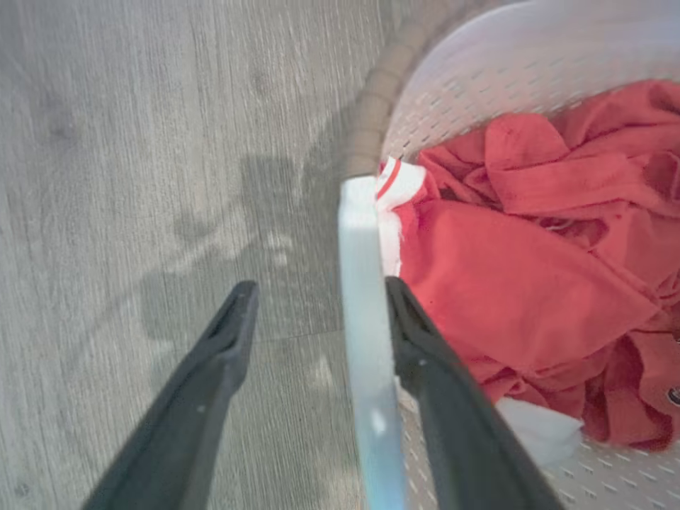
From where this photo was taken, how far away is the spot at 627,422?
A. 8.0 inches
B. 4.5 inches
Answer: A
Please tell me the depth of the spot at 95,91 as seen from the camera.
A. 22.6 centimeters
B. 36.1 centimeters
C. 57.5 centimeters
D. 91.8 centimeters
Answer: A
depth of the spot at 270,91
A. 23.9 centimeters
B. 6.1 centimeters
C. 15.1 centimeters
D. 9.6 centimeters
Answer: A
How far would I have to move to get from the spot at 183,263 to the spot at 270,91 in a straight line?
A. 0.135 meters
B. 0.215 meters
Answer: A
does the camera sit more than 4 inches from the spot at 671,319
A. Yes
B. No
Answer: A
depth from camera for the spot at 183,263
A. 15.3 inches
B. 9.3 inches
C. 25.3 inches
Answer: B
